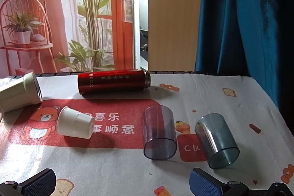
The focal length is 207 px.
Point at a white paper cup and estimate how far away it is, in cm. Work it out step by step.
Position in the image: (74, 127)
Edges: (57, 120), (93, 126)
Size in the image = √((93 - 57)² + (126 - 120)²) = 36 px
Actual size ≈ 7.6 cm
Depth = focal length × actual size / size in the image = 207 × 7.6 / 36 = 43.7 cm
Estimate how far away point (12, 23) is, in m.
1.05
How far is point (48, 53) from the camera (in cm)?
114.6
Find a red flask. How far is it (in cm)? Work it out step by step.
Position in the image: (112, 82)
Edges: (77, 84), (150, 78)
Size in the image = √((150 - 77)² + (84 - 78)²) = 73 px
Actual size ≈ 19.5 cm
Depth = focal length × actual size / size in the image = 207 × 19.5 / 73 = 55.3 cm
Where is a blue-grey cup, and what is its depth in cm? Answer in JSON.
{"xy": [217, 139], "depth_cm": 34.5}
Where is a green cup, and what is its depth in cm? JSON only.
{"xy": [18, 92], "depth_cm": 49.0}
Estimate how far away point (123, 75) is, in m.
0.54
